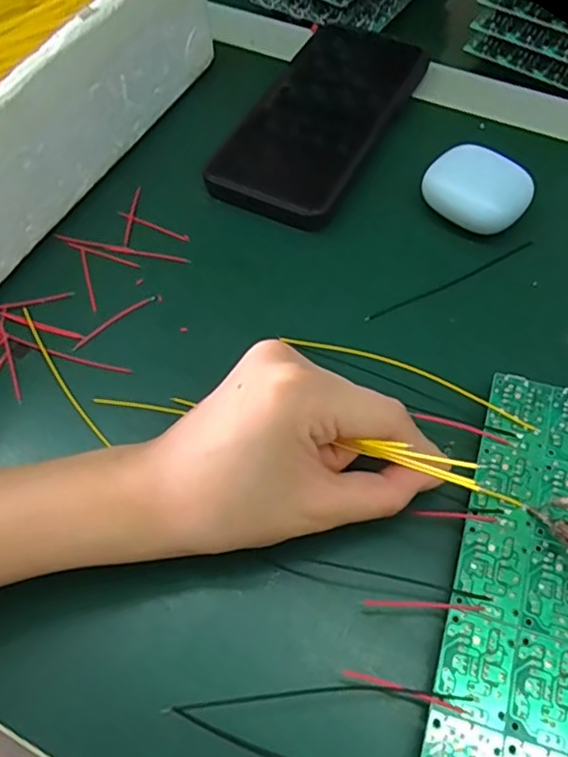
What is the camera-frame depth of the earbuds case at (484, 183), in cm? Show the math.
Opposite edges: (432, 162), (523, 215)
Physical size across the view ≈ 5.7 cm
Size in the image = sqrt((523 - 432)^2 + (215 - 162)^2) = 105 px
Focal length ≈ 610 px
Distance from the camera = focal length * physical size / size in the image = 610 * 5.7 / 105 = 33.1 cm
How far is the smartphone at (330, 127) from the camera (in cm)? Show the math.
Opposite edges: (373, 32), (253, 211)
Physical size across the view ≈ 13.2 cm
Size in the image = sqrt((373 - 253)^2 + (211 - 32)^2) = 216 px
Distance from the camera = focal length * physical size / size in the image = 610 * 13.2 / 216 = 37.3 cm
